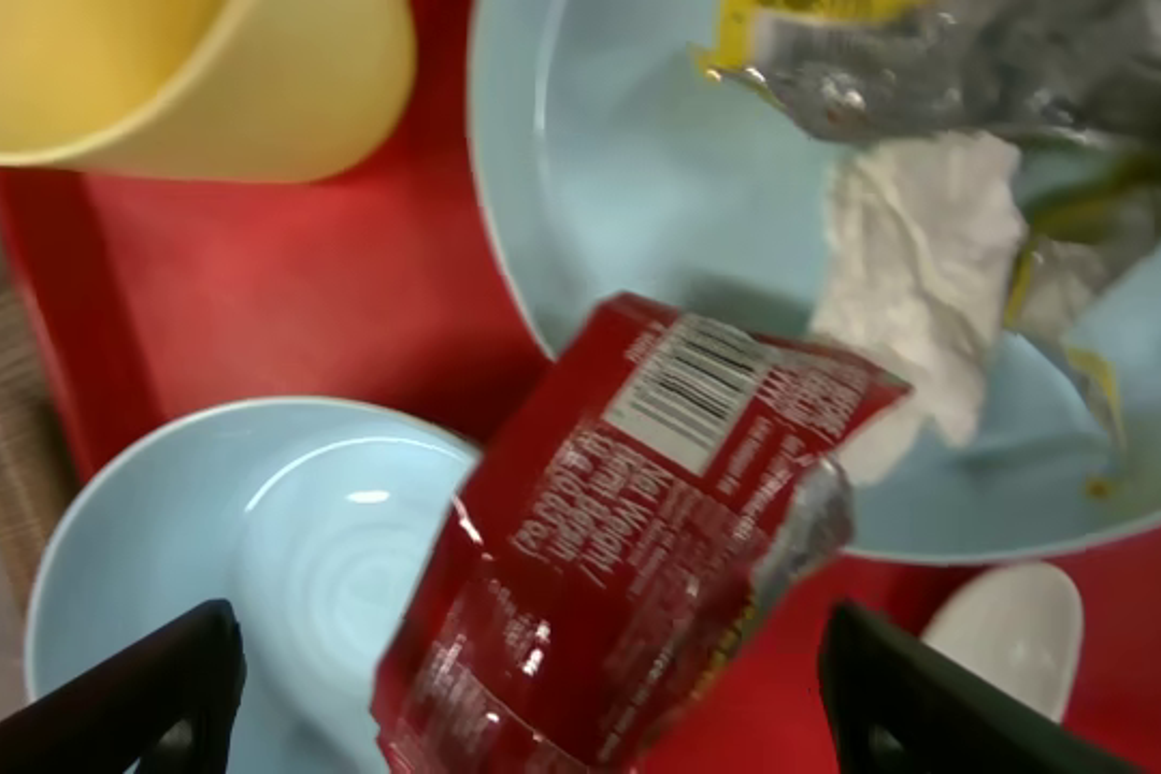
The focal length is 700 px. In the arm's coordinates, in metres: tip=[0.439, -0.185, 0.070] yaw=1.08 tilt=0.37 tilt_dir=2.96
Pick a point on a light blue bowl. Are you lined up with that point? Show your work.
Light blue bowl: pixel (256, 562)
Going straight down, the gripper lands at: (537, 610)
Error right in the image ~ -0.079 m
Error up in the image ~ -0.018 m (measured in the arm's xy plane; from this camera angle, the point appears above the landing spot)
Image right, in the arm's axes = (cos(yaw), sin(yaw)) = (cos(1.08), sin(1.08)) = (0.471, 0.882)
Image up, in the arm's axes = (-sin(yaw), cos(yaw)) = (-0.882, 0.471)
Move = error right * image right + error up * image up = -0.079 * (0.471, 0.882) + (-0.018) * (-0.882, 0.471) = (-0.021, -0.078) m
New position = tip + move = (0.439, -0.185) + (-0.021, -0.078) = (0.418, -0.263) m
Length of the move = sqrt((-0.021)**2 + (-0.078)**2) = 0.081 m
Lined up (within 0.02 m)? 0.081 >= 0.02, so no
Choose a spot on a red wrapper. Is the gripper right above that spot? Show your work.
Red wrapper: pixel (643, 536)
Going straight down, the gripper lands at: (537, 610)
Error right in the image ~ 0.015 m
Error up in the image ~ 0.012 m
Image right, in the arm's axes = (cos(yaw), sin(yaw)) = (cos(1.08), sin(1.08)) = (0.471, 0.882)
Image up, in the arm's axes = (-sin(yaw), cos(yaw)) = (-0.882, 0.471)
Move = error right * image right + error up * image up = 0.015 * (0.471, 0.882) + 0.012 * (-0.882, 0.471) = (-0.004, 0.019) m
New position = tip + move = (0.439, -0.185) + (-0.004, 0.019) = (0.435, -0.166) m
Length of the move = sqrt((-0.004)**2 + 0.019**2) = 0.019 m
Lined up (within 0.02 m)? 0.019 < 0.02, so yes
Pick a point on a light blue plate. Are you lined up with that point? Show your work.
Light blue plate: pixel (622, 175)
Going straight down, the gripper lands at: (537, 610)
Error right in the image ~ 0.011 m
Error up in the image ~ 0.075 m
Image right, in the arm's axes = (cos(yaw), sin(yaw)) = (cos(1.08), sin(1.08)) = (0.471, 0.882)
Image up, in the arm's axes = (-sin(yaw), cos(yaw)) = (-0.882, 0.471)
Move = error right * image right + error up * image up = 0.011 * (0.471, 0.882) + 0.075 * (-0.882, 0.471) = (-0.061, 0.045) m
New position = tip + move = (0.439, -0.185) + (-0.061, 0.045) = (0.378, -0.140) m
Length of the move = sqrt((-0.061)**2 + 0.045**2) = 0.076 m
Lined up (within 0.02 m)? 0.076 >= 0.02, so no
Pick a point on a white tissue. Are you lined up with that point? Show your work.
White tissue: pixel (923, 237)
Going straight down, the gripper lands at: (537, 610)
Error right in the image ~ 0.058 m
Error up in the image ~ 0.056 m
Image right, in the arm's axes = (cos(yaw), sin(yaw)) = (cos(1.08), sin(1.08)) = (0.471, 0.882)
Image up, in the arm's axes = (-sin(yaw), cos(yaw)) = (-0.882, 0.471)
Move = error right * image right + error up * image up = 0.058 * (0.471, 0.882) + 0.056 * (-0.882, 0.471) = (-0.022, 0.078) m
New position = tip + move = (0.439, -0.185) + (-0.022, 0.078) = (0.417, -0.107) m
Length of the move = sqrt((-0.022)**2 + 0.078**2) = 0.081 m
Lined up (within 0.02 m)? 0.081 >= 0.02, so no
